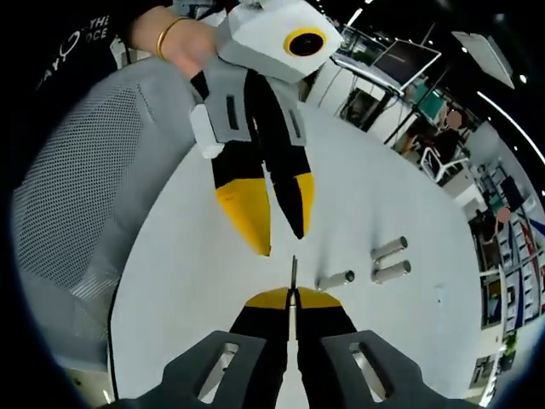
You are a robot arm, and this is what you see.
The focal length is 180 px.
Q1. Which one is deeper in the image, pixel (272, 256) or pixel (238, 106)?
A1. pixel (272, 256)

Q2. Is it more than 10 cm from the camera to pixel (205, 233)?
A2. yes

Q3. What's farther from the viewpoint: pixel (341, 202) or pixel (235, 306)?
A3. pixel (341, 202)

Q4. depth of pixel (383, 224)
Use centimeters.
A4. 30.9 cm

Q5. Pixel (433, 156) — depth? Use centimeters.
A5. 156.1 cm

Q6. Estimate how far pixel (272, 256) lies from pixel (235, 306) in the physical scene. Use centimeters.
A6. 7.6 cm

